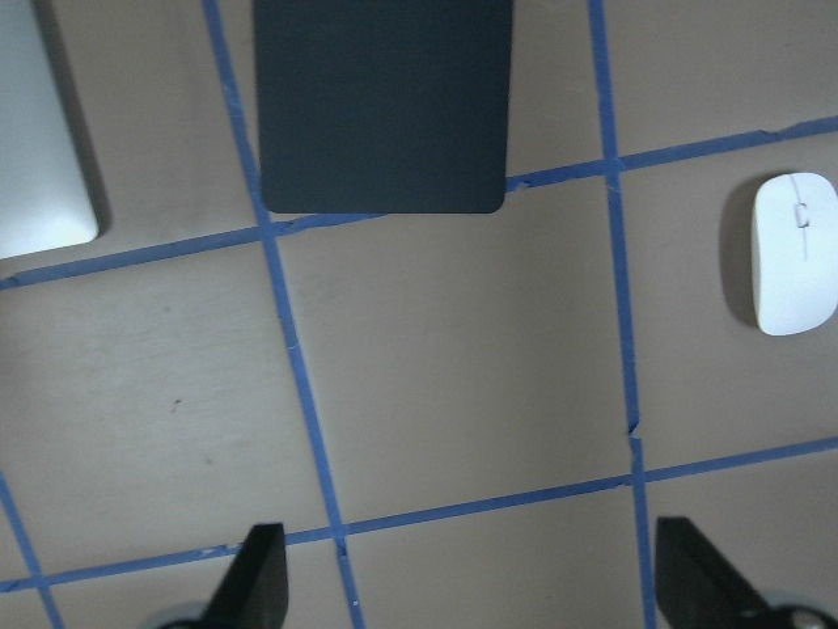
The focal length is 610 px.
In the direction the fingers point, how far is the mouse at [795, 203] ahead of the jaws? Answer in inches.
Approx. 9.8 in.

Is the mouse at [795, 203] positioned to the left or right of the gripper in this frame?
Right.

